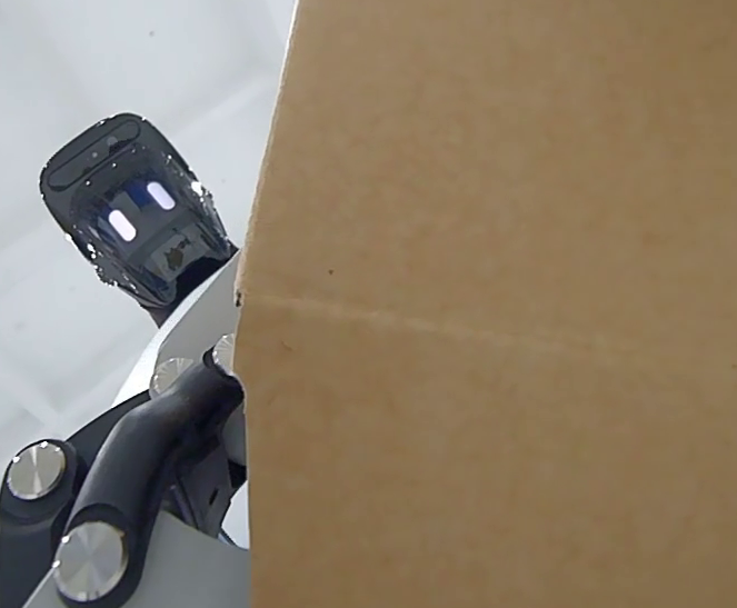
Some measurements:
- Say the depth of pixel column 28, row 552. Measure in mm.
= 71
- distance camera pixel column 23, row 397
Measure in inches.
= 169.3
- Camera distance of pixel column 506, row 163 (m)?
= 0.062
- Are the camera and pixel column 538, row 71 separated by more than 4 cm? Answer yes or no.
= yes
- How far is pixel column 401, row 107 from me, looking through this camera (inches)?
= 2.5
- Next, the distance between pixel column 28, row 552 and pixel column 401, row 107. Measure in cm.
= 7.5
